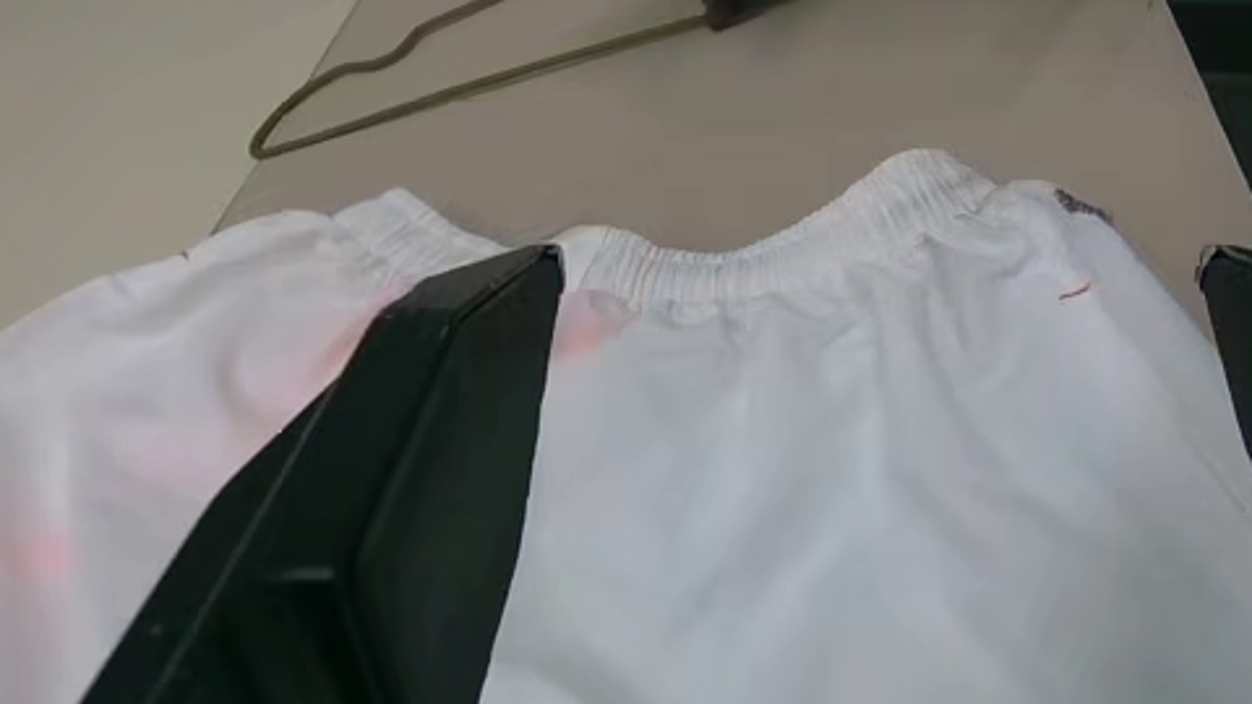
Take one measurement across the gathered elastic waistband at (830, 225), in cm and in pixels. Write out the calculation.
Physical size ≈ 12.5 cm
Endpoints: (581, 283), (995, 187)
Size in the image = √((995 - 581)² + (283 - 187)²) = 425 px
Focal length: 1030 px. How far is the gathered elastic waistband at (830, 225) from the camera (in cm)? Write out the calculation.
Distance = focal length × physical size / size in the image = 1030 × 12.5 / 425 = 30.3 cm
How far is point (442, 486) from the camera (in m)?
0.071
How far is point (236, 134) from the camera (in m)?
0.456
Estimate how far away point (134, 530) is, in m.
0.284
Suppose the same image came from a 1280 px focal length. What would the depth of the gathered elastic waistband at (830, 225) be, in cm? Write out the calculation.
Distance = focal length × physical size / size in the image = 1280 × 12.5 / 425 = 37.6 cm
